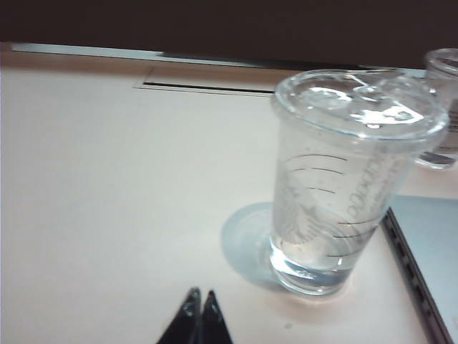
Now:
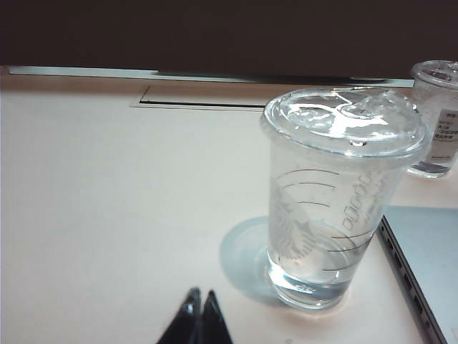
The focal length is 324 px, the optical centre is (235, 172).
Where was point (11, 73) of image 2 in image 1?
[14, 50]
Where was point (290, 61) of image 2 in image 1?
[297, 47]
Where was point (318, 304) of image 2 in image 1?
[319, 291]
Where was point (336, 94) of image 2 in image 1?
[351, 76]
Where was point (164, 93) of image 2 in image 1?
[167, 75]
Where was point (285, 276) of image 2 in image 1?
[286, 261]
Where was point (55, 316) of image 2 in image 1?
[54, 293]
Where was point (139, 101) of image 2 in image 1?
[143, 82]
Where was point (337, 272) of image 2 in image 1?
[340, 259]
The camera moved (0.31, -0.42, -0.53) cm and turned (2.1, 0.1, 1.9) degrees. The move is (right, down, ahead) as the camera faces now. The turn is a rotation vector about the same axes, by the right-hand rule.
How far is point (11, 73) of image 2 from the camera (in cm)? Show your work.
Same point in image 1: (14, 50)
Lens distortion: small
Without the rotation = (14, 50) rotated by (-2.1, -0.1, -1.9) degrees = (12, 71)
Disparity in y = 71 - 73 = -2 px, too small to triangulate
Depth by eye: about 69.1 cm
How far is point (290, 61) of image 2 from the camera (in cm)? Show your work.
Same point in image 1: (297, 47)
Lens distortion: small
Without the rotation = (297, 47) rotated by (-2.1, -0.1, -1.9) degrees = (292, 59)
Disparity in x = 292 - 290 = 2 px, too small to triangulate
Depth by eye: about 66.9 cm
